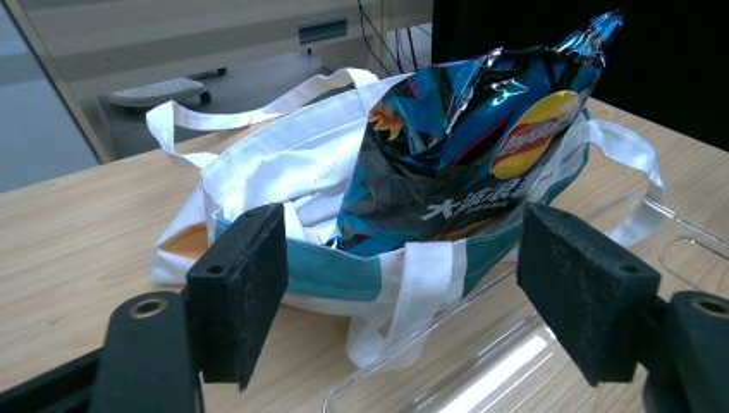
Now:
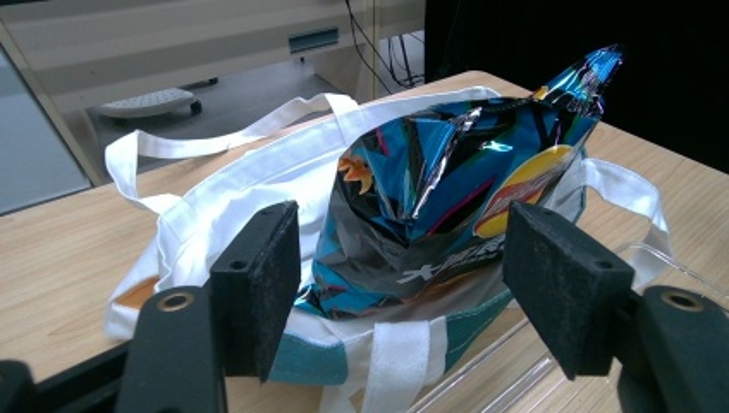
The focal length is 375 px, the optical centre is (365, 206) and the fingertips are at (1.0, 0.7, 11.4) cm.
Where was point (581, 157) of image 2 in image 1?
[585, 118]
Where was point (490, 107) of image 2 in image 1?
[509, 49]
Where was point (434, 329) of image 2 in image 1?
[456, 248]
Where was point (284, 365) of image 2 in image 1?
[325, 280]
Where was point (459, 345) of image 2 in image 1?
[476, 270]
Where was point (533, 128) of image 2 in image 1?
[544, 74]
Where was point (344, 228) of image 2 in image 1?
[373, 174]
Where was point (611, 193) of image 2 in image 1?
[611, 150]
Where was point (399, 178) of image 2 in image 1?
[430, 115]
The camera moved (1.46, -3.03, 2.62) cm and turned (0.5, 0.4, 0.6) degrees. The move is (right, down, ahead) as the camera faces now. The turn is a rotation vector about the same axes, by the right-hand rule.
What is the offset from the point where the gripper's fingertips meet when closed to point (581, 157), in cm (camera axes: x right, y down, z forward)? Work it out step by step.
In image 1: (585, 118)
Lens distortion: small
With the camera's turn undone = (585, 118) rotated by (-0.5, -0.4, -0.6) degrees = (580, 120)
Disparity in y = 120 - 157 = -37 px
Pixels from centre = 120 - 206 = -86 px
Depth = (focal length * move down - pixels from centre * move ahead) / disparity = (375 * (-3.03) - (-86) * 2.62) / (-37) = (-1136.25 - (-225.32)) / (-37) = -910.93 / (-37) = 24.6 cm
Right of the camera: about 14.3 cm
Down from the camera: about -3.3 cm
From the fingertips = (right, down, depth) - fingertips = (14.3, -3.3, 24.6) - (1.0, 0.7, 11.4) = (13.3, -4.0, 13.2) cm
Would the fingertips close on that exact spot? no
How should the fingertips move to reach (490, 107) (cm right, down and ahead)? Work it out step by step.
In image 1: (509, 49)
Lens distortion: small
With the camera's turn undone = (509, 49) rotated by (-0.5, -0.4, -0.6) degrees = (504, 52)
Disparity in y = 52 - 107 = -55 px
Pixels from centre = 52 - 206 = -154 px
Depth = (focal length * move down - pixels from centre * move ahead) / disparity = (375 * (-3.03) - (-154) * 2.62) / (-55) = (-1136.25 - (-403.48)) / (-55) = -732.77 / (-55) = 13.3 cm
Right of the camera = (x - centre x) * depth / focal length = (490 - 365) * 13.3 / 375 = 4.4 cm
Down from the camera = (y - centre y) * depth / focal length = (107 - 206) * 13.3 / 375 = -3.5 cm
From the fingertips = (right, down, depth) - fingertips = (4.4, -3.5, 13.3) - (1.0, 0.7, 11.4) = (3.4, -4.2, 1.9) cm
Would the fingertips close on that exact spot? no
